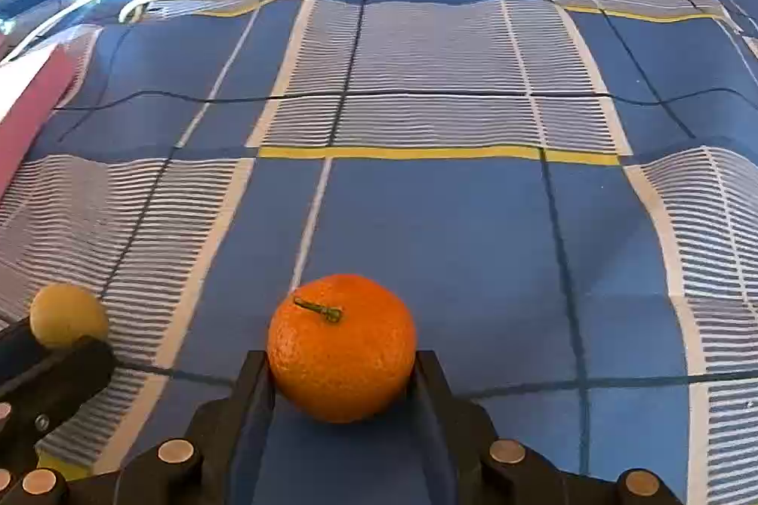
<question>If someone at the camera is told to take the rightmost of the two, which do they pick, the tan fruit at (66, 312) or the orange at (342, 346)? Return JSON.</question>
<answer>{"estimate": "the orange"}</answer>
<question>To drop the tan fruit at (66, 312) out of the shot soonest, which way should the camera pan, left or right? Return JSON.</question>
<answer>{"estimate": "right"}</answer>
